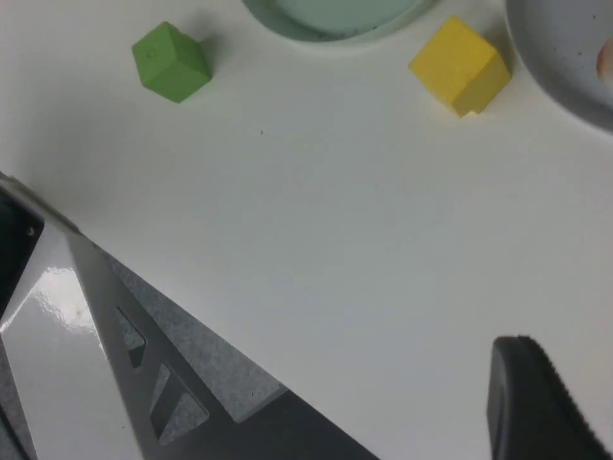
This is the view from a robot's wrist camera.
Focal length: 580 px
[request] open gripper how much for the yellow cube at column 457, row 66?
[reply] For the yellow cube at column 457, row 66, the width is 4.6 centimetres.
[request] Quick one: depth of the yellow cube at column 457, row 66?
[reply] The yellow cube at column 457, row 66 lies at roughly 29.7 centimetres from the camera.
